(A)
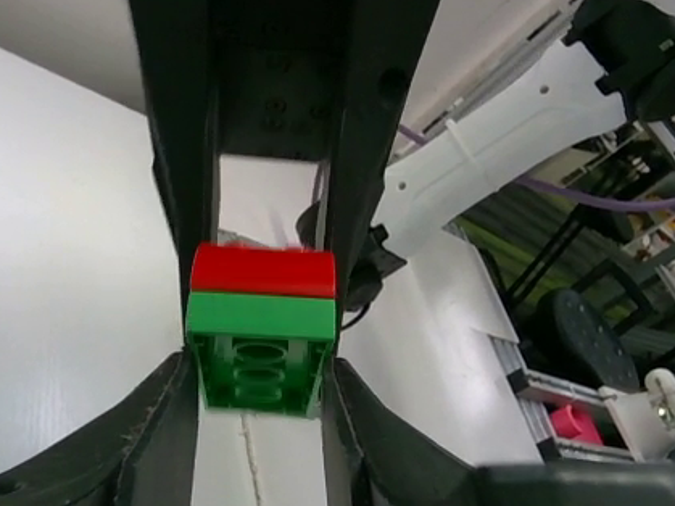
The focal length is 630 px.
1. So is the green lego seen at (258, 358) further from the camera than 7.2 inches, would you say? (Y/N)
N.
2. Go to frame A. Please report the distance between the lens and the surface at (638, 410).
Approximately 42.2 inches.
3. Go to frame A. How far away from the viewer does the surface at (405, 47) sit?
Roughly 6.4 inches.
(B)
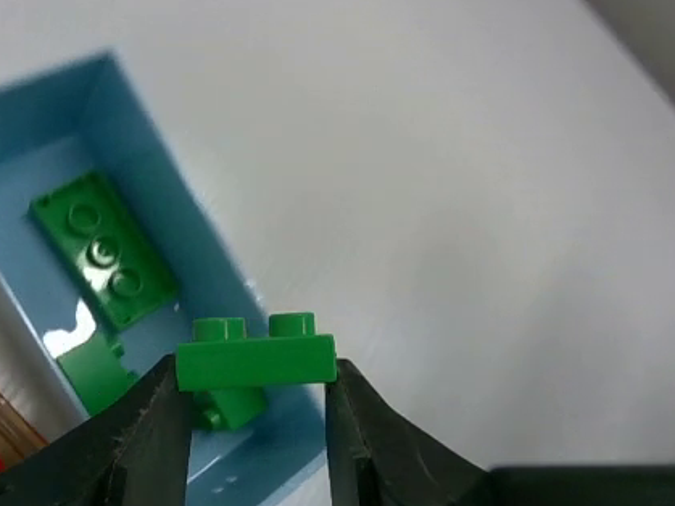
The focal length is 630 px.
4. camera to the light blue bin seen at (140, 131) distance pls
9.2 inches, roughly.
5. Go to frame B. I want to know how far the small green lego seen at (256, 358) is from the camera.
That's 5.0 inches.
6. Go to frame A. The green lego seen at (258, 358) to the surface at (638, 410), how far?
Somewhere around 43.1 inches.
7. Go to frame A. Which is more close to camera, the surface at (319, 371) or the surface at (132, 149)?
The surface at (319, 371) is closer.
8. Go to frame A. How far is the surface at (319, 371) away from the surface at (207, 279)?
approx 1.3 inches
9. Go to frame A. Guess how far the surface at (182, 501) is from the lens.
About 4.7 inches.
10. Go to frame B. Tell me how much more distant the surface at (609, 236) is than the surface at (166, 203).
Around 8.6 inches, I think.
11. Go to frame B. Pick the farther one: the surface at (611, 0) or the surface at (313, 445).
That would be the surface at (611, 0).
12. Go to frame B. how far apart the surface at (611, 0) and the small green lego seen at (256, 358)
Around 21.0 inches, point to point.
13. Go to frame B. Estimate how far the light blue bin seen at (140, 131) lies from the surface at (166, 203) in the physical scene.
They're about 1.1 inches apart.
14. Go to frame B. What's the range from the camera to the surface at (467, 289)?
Its depth is about 15.0 inches.
